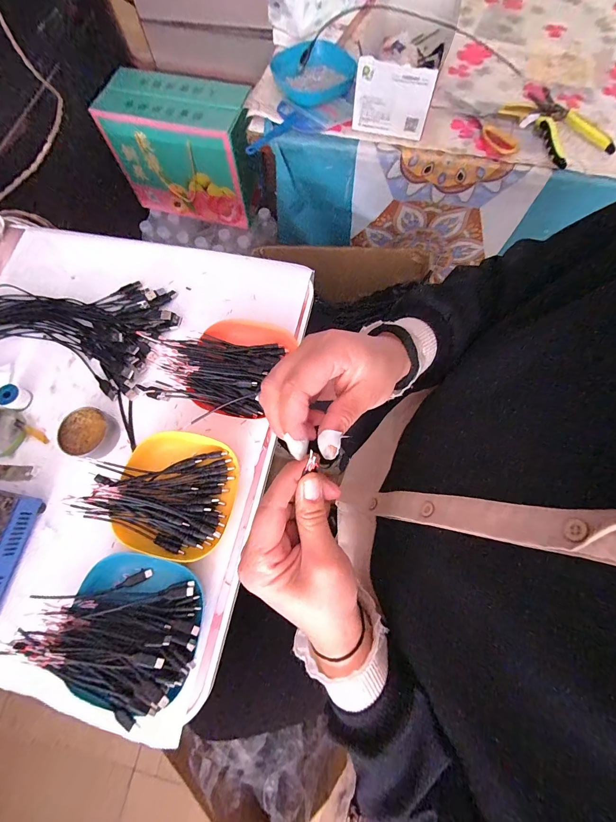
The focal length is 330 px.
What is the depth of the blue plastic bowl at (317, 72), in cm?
59.1
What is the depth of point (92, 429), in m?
0.41
